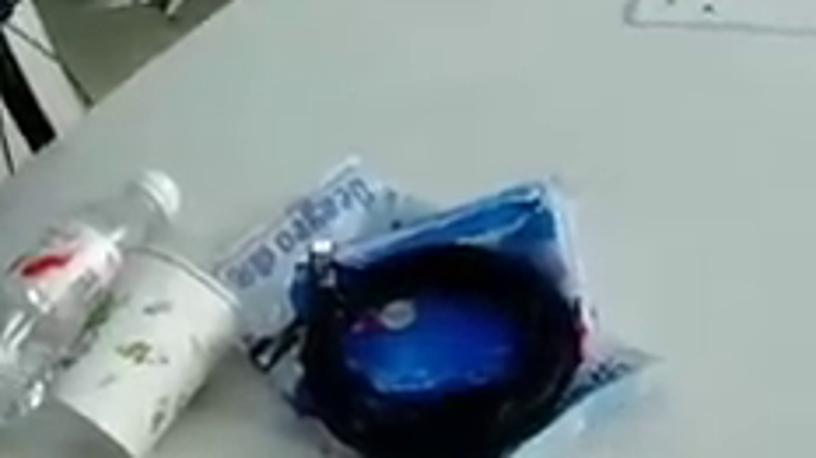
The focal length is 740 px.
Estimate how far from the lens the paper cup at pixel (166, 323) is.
29.7cm
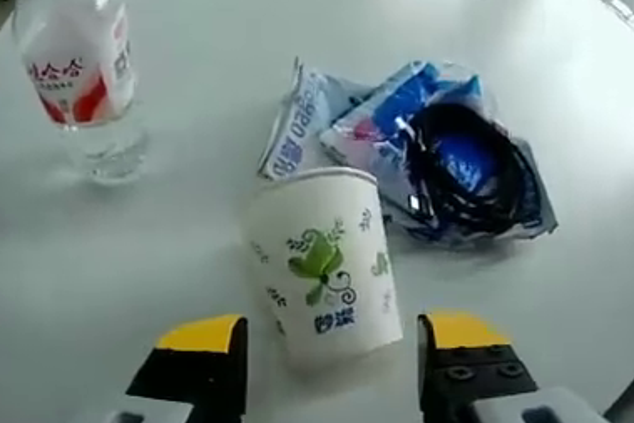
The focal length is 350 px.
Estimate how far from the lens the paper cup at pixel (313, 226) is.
14.4cm
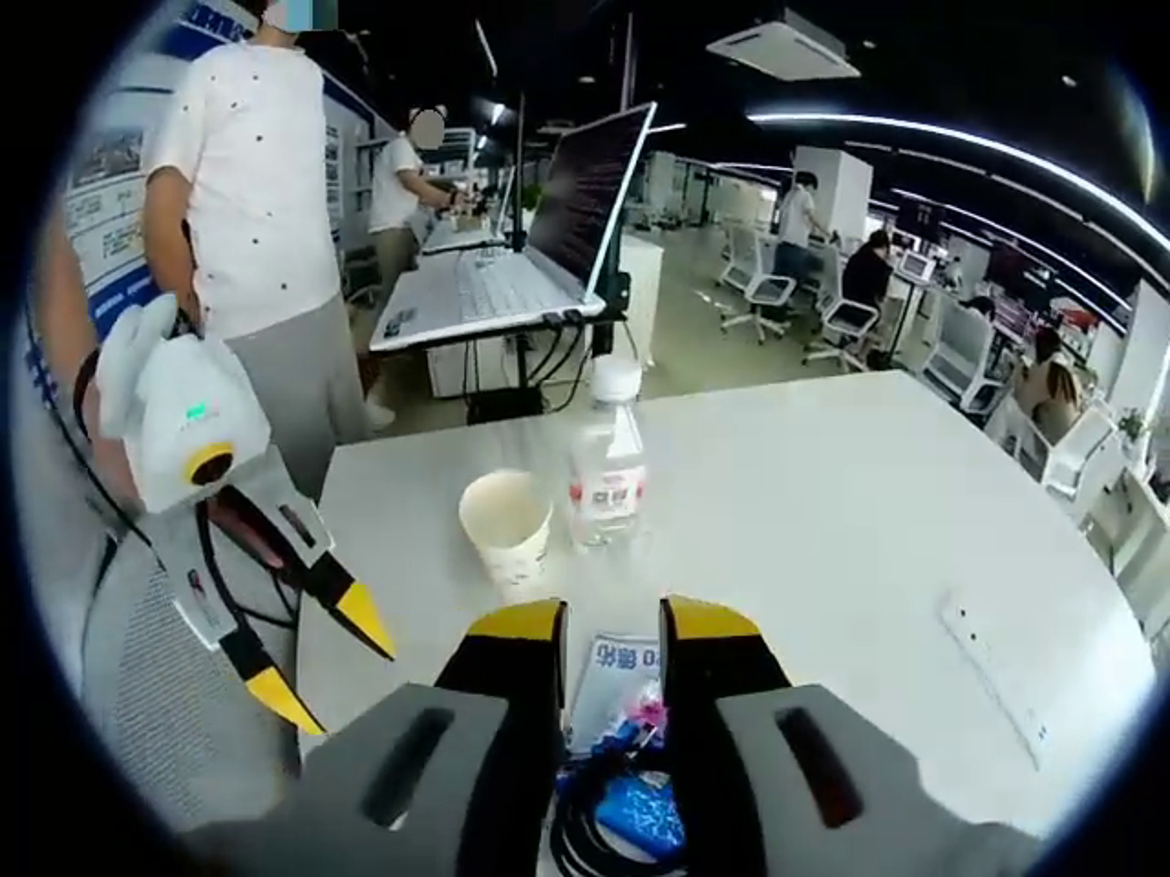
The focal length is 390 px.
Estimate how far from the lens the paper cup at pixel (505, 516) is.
30.5cm
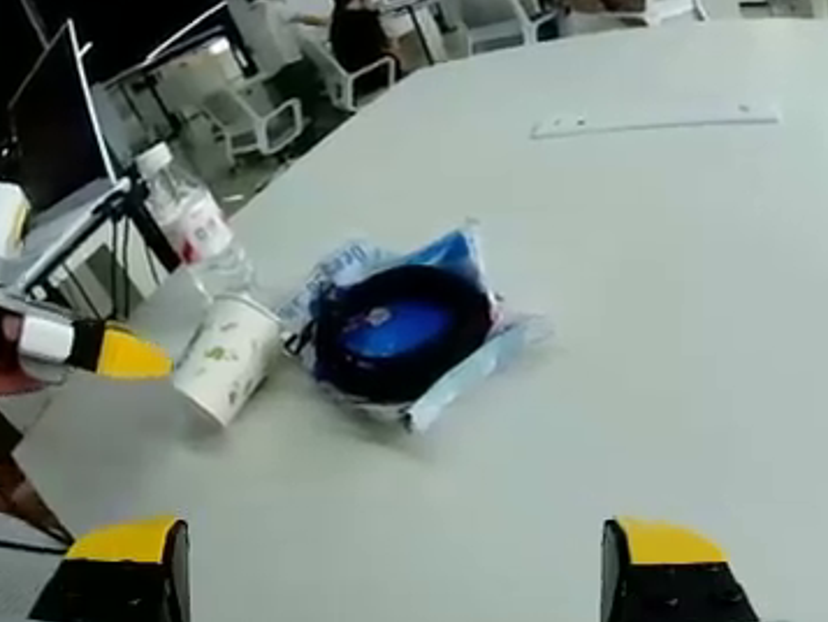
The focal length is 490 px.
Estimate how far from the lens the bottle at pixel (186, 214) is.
40.8cm
